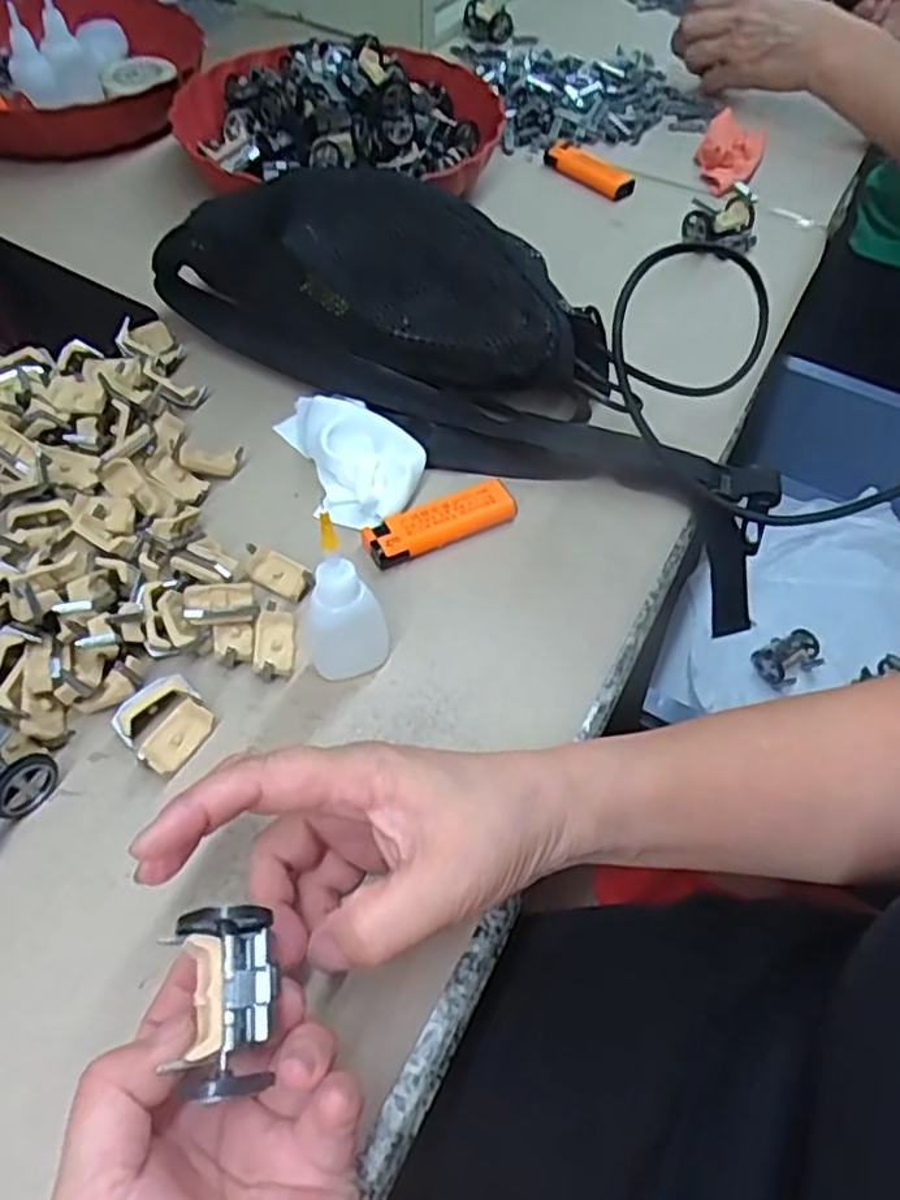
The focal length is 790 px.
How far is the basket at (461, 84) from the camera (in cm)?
60.5
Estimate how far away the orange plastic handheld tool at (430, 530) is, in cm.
40.7
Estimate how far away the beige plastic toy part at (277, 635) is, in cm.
36.5
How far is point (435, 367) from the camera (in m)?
0.39
